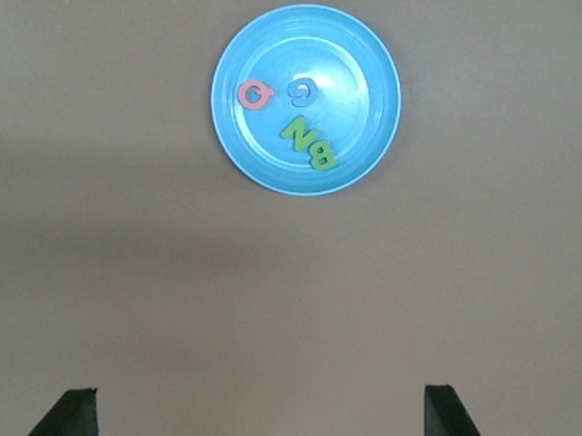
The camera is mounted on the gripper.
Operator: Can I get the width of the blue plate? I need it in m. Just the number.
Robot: 0.198
